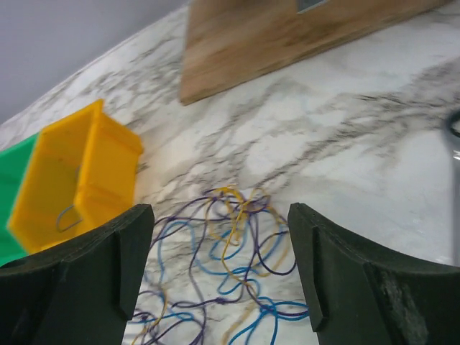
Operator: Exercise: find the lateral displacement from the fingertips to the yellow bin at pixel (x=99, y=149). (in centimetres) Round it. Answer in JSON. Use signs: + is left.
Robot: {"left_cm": 14}
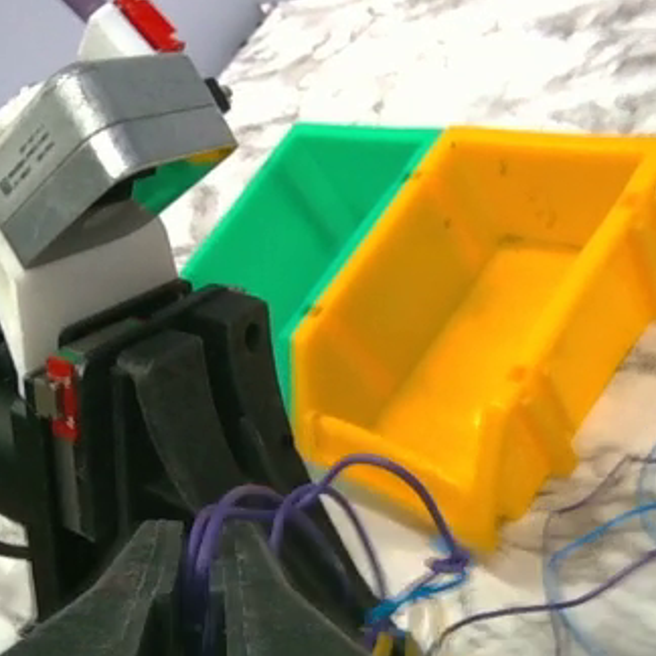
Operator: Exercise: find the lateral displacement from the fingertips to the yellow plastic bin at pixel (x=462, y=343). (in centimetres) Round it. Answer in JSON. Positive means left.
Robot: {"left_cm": -13}
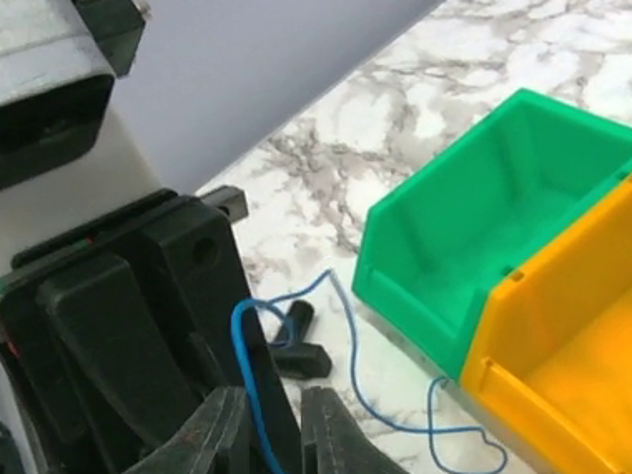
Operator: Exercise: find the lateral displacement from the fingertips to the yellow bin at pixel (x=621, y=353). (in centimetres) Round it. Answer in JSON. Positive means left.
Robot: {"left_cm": -20}
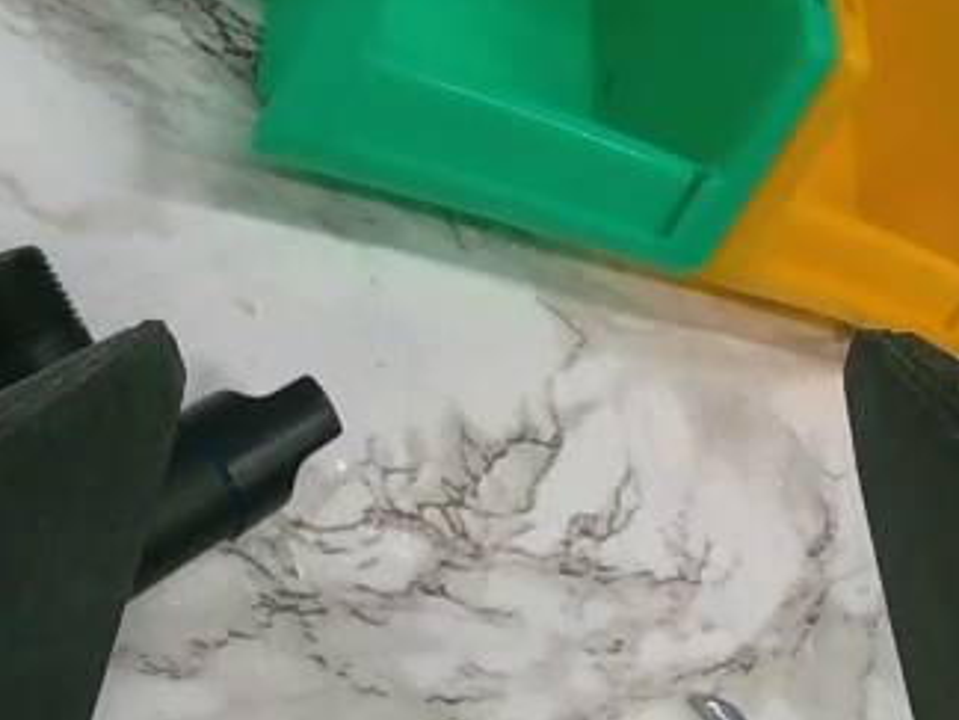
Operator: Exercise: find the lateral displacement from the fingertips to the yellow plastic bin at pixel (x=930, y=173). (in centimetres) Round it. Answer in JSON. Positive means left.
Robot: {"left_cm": -13}
